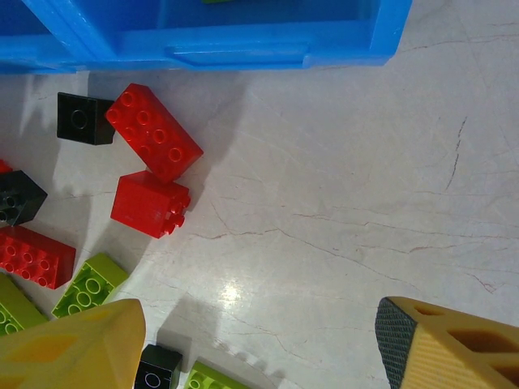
To blur out the lime-green brick at (100, 275) for privacy, which half of the image should I blur, right or left?
Answer: Left.
Suppose the gripper picks items starting from the bottom of the frame and working up. Which of the red block at (138, 115) or the lime-green brick at (100, 275) does it pick first?
Answer: The lime-green brick.
If something struck the red block at (138, 115) on its right as seen in the photo, would the red block at (138, 115) move toward the middle or the edge of the frame?
Answer: The edge.
To grab the small black plastic cube brick at (83, 123), should the gripper move toward the right or left side of the image?
Answer: Left.
To get the lime-green brick at (100, 275) farther from the gripper, should someone slide it left or right in the camera image?
Answer: Left.
